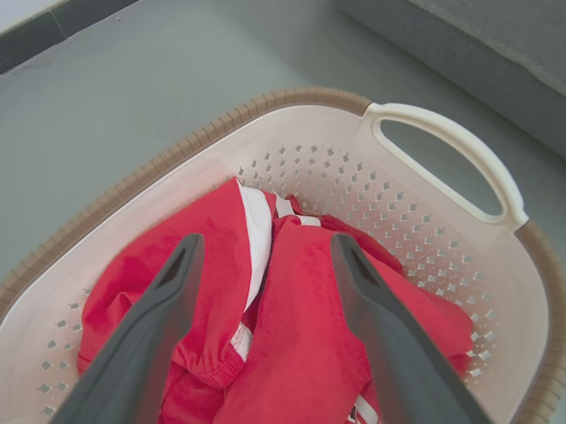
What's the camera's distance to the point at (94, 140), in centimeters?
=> 44.5 centimeters.
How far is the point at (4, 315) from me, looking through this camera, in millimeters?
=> 196 millimeters.
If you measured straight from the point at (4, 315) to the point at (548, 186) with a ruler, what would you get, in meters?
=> 0.581 meters.
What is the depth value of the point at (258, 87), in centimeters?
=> 48.6 centimeters.
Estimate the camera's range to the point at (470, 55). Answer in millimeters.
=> 325 millimeters.
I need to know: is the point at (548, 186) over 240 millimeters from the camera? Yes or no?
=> Yes.
